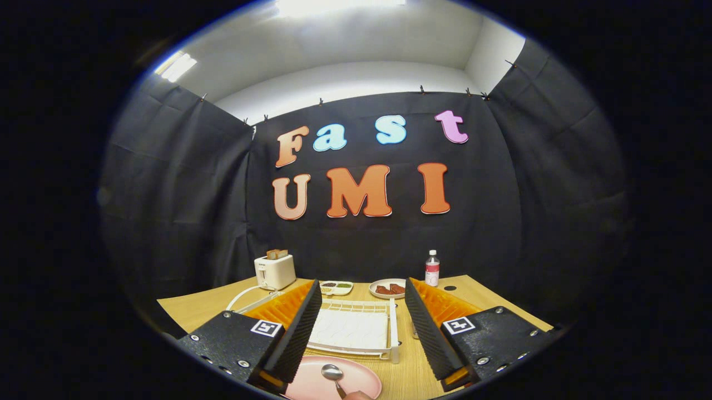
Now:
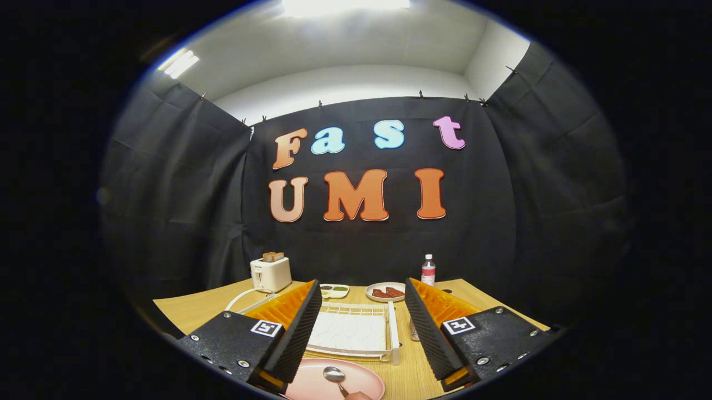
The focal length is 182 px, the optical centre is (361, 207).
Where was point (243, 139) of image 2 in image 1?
[245, 139]
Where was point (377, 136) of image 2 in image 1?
[379, 132]
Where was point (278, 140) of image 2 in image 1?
[280, 138]
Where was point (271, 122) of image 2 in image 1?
[273, 121]
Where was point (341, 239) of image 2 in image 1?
[345, 236]
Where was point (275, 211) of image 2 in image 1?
[279, 209]
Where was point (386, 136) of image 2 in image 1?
[388, 132]
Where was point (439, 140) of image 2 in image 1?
[442, 135]
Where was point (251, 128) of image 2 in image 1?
[253, 127]
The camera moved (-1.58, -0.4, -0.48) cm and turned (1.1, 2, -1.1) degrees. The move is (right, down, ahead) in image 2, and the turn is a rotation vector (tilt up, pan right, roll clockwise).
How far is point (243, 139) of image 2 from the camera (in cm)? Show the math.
Match in image 1: (245, 139)
Lens distortion: too large to triangulate
Depth by eye ≈ 106.7 cm
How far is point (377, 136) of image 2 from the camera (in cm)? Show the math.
Match in image 1: (379, 132)
Lens distortion: too large to triangulate
Depth by eye ≈ 94.6 cm
